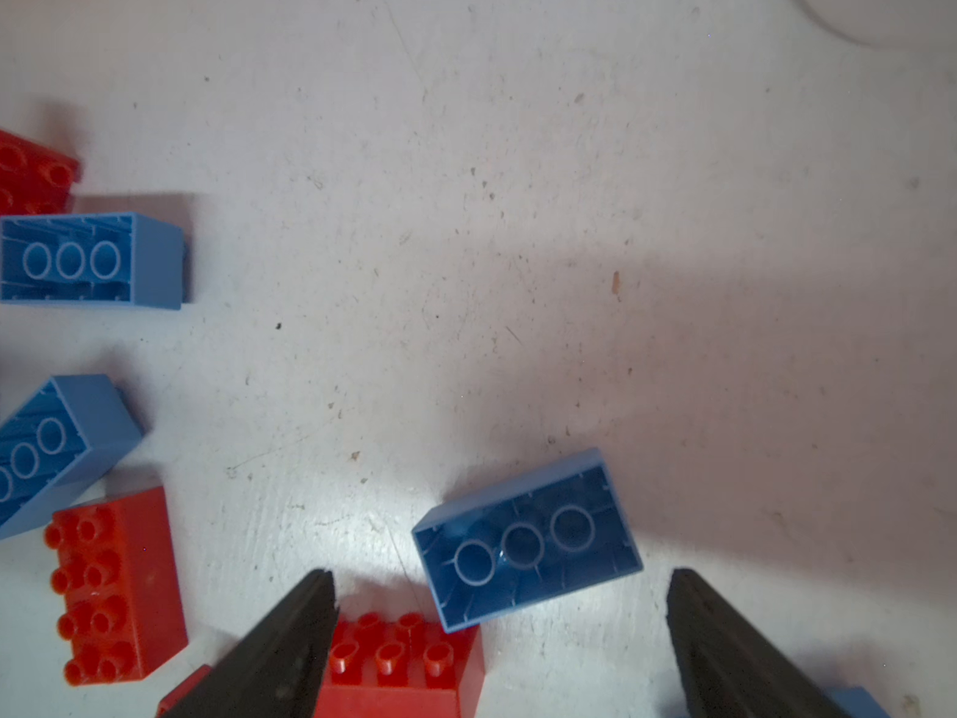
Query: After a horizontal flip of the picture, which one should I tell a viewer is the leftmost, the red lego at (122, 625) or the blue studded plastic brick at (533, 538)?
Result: the blue studded plastic brick
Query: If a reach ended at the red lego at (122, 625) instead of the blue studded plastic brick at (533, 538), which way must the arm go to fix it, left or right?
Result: right
